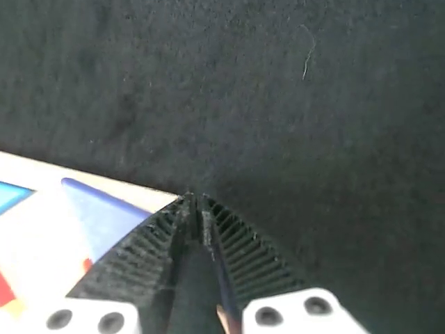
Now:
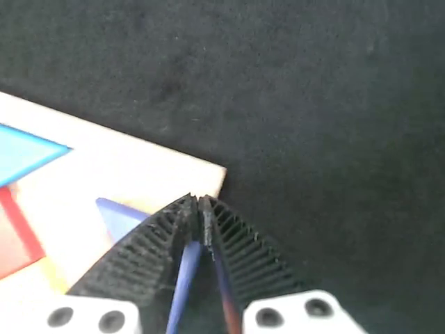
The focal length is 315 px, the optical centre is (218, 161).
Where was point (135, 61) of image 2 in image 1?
[88, 103]
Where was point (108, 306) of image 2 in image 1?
on the gripper
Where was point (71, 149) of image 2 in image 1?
[35, 191]
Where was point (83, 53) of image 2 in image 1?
[39, 101]
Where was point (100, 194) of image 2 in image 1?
[63, 232]
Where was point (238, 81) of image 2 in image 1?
[184, 112]
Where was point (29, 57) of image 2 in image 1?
out of view
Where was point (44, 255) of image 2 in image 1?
[14, 297]
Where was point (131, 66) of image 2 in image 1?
[84, 108]
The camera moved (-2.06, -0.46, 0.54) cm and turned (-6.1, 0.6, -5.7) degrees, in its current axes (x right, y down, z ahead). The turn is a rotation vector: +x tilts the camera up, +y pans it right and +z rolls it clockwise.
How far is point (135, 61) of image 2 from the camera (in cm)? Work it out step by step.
In image 1: (88, 103)
Lens distortion: small
With the camera's turn undone = (88, 103) rotated by (6.1, -0.6, 5.7) degrees = (89, 54)
Shift in x = 89 - 135 = -46 px
Pixels from centre = 89 - 218 = -129 px
Depth = (focal length * move right - pixels from centre * move ahead) / shift = (315 * (-2.06) - (-129) * 0.54) / (-46) = (-648.9 - (-69.66)) / (-46) = -579.24 / (-46) = 12.6 cm
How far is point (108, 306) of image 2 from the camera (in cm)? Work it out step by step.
In image 1: it moves with the camera, so can't triangulate
Depth by eye ~ 7.5 cm
